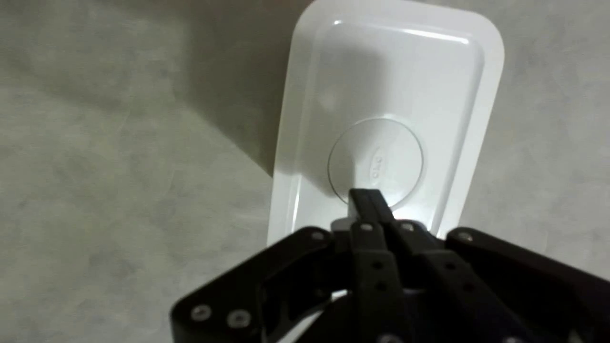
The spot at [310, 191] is 15.2 cm above the work surface.
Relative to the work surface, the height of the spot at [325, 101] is 14.9 cm.
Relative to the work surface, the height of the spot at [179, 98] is 0.0 cm.
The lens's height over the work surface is 33.3 cm.
